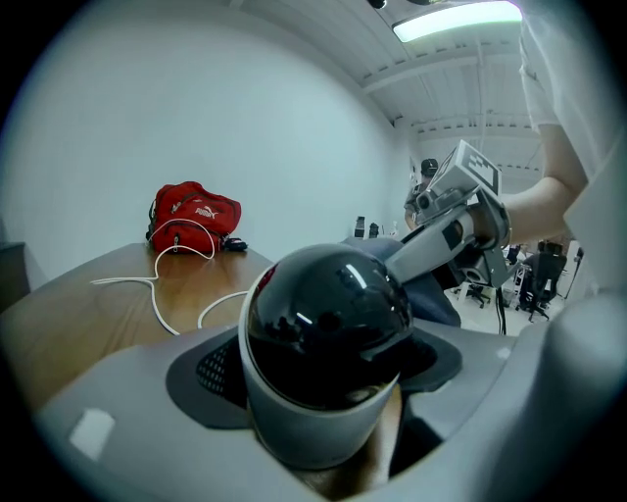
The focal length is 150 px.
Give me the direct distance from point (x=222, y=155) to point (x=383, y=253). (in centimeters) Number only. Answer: 98.2
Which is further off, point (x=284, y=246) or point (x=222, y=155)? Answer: point (x=284, y=246)
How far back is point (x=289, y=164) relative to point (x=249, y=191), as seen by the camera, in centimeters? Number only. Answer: 13.8
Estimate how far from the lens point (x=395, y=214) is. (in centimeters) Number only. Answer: 211.6
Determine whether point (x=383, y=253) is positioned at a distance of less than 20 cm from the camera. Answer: Yes
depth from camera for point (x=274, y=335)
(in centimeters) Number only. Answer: 7.2
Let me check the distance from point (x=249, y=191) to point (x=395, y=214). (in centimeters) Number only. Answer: 208.4
